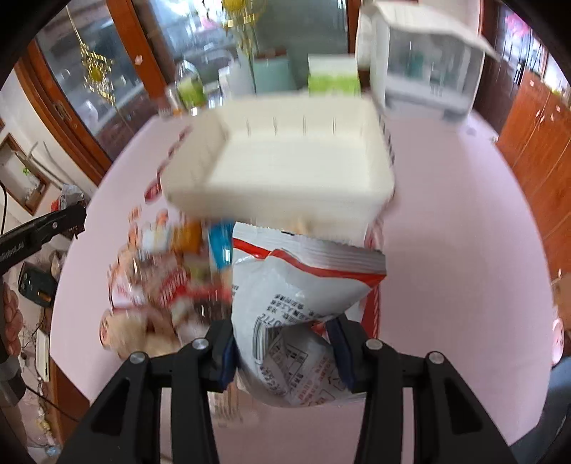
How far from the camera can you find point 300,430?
182 mm

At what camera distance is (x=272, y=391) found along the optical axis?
0.244ft

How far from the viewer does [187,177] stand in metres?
0.32

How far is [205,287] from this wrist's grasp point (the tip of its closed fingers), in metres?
0.15

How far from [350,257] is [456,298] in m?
0.26

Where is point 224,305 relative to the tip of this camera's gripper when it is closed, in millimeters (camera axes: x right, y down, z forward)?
(-69, 29, 98)

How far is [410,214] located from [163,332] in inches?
15.52

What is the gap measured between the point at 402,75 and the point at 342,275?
0.47 metres

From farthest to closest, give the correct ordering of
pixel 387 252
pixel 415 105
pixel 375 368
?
pixel 415 105 → pixel 387 252 → pixel 375 368

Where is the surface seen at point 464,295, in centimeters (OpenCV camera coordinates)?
(24.3, 6.8, 21.9)

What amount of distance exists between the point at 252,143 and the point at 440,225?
0.37 m

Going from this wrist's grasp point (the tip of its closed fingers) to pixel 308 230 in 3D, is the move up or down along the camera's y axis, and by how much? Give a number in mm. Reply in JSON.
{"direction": "up", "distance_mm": 55}

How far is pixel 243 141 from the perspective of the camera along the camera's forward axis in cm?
40.7

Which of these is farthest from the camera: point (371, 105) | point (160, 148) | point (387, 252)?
point (160, 148)

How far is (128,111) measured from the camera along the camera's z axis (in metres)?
1.05

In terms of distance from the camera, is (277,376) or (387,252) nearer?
(277,376)

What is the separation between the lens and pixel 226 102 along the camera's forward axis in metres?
0.35

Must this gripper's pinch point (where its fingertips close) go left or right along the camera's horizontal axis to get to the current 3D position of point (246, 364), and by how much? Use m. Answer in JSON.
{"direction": "left", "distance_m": 0.017}

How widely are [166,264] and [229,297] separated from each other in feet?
0.34

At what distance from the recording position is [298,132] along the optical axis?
396mm

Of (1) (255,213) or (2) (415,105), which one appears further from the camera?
(2) (415,105)

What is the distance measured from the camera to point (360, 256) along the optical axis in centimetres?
7.6

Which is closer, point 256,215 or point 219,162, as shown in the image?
point 256,215

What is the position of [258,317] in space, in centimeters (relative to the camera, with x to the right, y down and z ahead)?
(-1.0, 2.6, 7.5)

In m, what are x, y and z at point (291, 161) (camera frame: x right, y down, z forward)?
(0.009, -0.146, 0.360)

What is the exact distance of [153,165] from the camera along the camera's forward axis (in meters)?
0.43

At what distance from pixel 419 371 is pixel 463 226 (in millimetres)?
317
